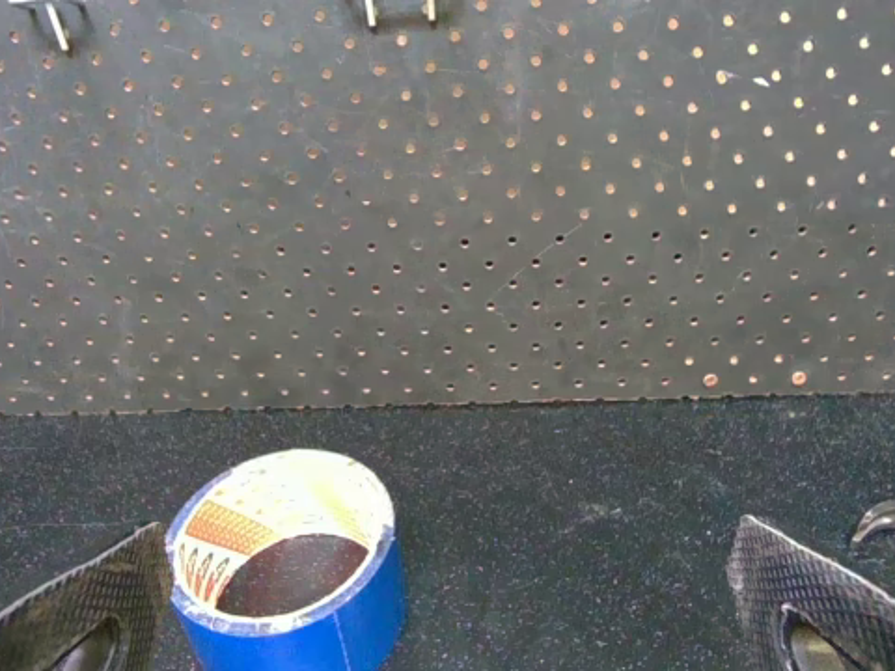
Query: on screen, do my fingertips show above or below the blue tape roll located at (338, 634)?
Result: above
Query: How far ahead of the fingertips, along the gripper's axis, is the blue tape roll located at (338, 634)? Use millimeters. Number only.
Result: 67
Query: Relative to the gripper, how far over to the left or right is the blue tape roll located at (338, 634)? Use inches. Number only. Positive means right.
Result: -1.6
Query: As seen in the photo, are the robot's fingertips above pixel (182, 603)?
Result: yes
